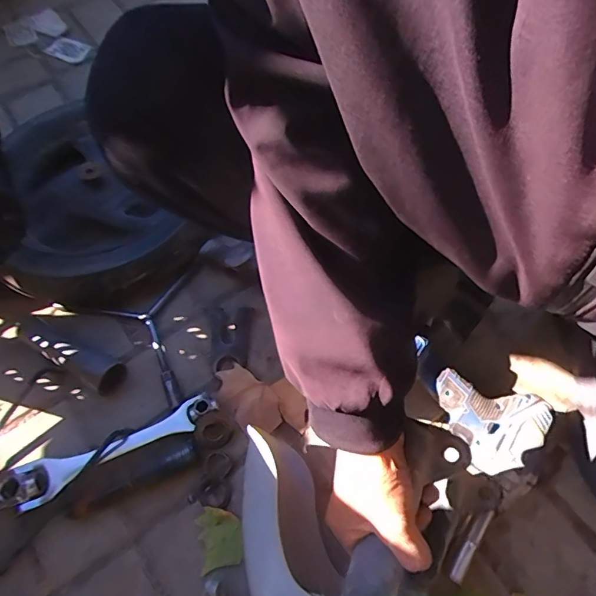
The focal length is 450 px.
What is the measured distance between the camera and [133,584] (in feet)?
1.545

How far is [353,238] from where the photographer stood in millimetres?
270

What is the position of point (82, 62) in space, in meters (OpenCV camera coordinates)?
(-0.414, -0.452, 0.875)

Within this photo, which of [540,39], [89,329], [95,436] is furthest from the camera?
[89,329]

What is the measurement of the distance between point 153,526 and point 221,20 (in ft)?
1.590

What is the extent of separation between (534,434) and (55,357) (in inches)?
21.91

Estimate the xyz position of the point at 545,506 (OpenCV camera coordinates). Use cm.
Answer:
(27.2, 22.9, 49.9)

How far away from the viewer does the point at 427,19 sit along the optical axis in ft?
0.484

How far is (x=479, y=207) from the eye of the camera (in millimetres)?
190

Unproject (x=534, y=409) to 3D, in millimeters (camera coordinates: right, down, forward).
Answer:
(252, 118, 485)

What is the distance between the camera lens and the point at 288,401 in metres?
0.553

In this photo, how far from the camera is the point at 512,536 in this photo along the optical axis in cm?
48.5

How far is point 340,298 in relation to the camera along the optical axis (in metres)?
0.266

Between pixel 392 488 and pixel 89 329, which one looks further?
pixel 89 329

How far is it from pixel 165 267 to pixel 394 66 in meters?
0.498

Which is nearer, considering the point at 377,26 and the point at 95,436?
the point at 377,26

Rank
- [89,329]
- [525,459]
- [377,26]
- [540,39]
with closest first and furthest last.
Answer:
[540,39] → [377,26] → [525,459] → [89,329]

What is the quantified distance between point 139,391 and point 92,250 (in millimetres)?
198

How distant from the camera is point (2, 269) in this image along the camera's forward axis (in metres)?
0.563

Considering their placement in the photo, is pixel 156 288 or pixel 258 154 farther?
pixel 156 288

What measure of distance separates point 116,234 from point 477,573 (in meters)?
0.592

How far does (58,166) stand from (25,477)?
450mm

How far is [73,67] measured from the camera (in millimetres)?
857
